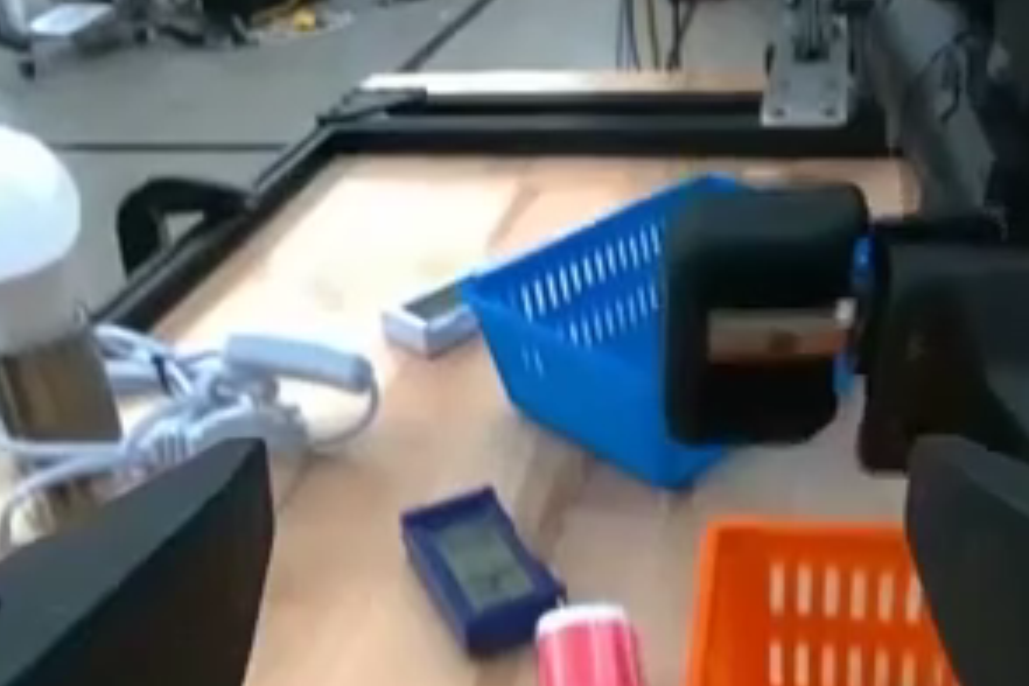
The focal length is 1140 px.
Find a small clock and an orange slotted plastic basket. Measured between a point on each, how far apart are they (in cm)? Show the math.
Small clock: at (488, 579), depth ~ 35.8 cm
Orange slotted plastic basket: at (813, 624), depth ~ 30.2 cm
Gap in the image plane ~ 8.7 cm
Depth gap = 35.8 - 30.2 = 5.6 cm
Total distance = sqrt(gap in the image plane**2 + depth gap**2) = sqrt(8.7**2 + 5.6**2) = 10.3 cm
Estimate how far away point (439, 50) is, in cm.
408.2
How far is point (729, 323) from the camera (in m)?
0.224
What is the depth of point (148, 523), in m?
0.084
